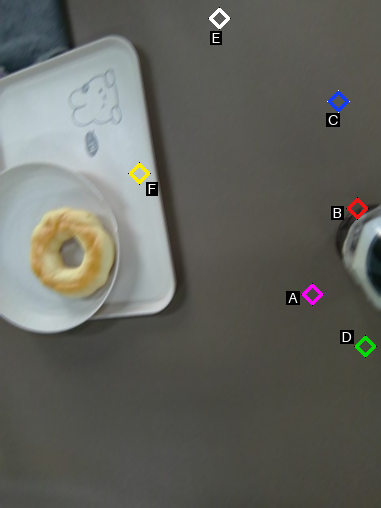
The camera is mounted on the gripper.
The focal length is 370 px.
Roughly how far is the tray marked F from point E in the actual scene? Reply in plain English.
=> About 177 mm, straight-line.
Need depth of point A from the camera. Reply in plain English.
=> It's roughly 365 mm from the lens.
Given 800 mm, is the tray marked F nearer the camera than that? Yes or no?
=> Yes.
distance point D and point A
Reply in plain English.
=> Around 68 mm, point to point.
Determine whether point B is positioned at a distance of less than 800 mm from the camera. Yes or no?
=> Yes.
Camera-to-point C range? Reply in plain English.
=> It's about 342 mm away.
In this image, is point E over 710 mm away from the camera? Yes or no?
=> No.
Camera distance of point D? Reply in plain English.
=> 354 mm.
